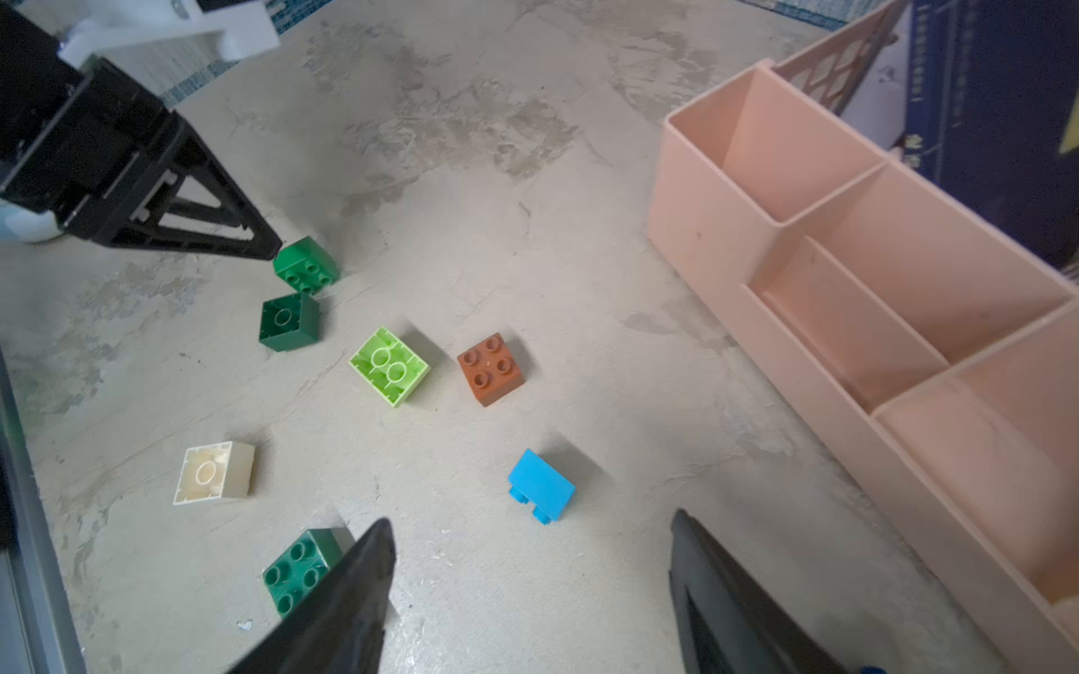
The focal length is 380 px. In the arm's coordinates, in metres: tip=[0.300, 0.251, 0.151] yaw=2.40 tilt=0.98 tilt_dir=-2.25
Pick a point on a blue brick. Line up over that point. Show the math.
Blue brick: at (537, 485)
Where the gripper would land: (556, 558)
Gap right in the image ≈ -0.009 m
Gap up in the image ≈ 0.030 m
Image right, in the arm's axes = (cos(yaw), sin(yaw)) = (cos(2.40), sin(2.40)) = (-0.737, 0.675)
Image up, in the arm's axes = (-sin(yaw), cos(yaw)) = (-0.675, -0.737)
Move = gap right × image right + gap up × image up = -0.009 × (-0.737, 0.675) + 0.030 × (-0.675, -0.737) = (-0.014, -0.028) m
New position = tip + move = (0.300, 0.251) + (-0.014, -0.028) = (0.286, 0.223) m
Distance to move = √((-0.014)² + (-0.028)²) = 0.031 m
Already lined up (within 0.02 m)? 0.031 ≥ 0.02, so no
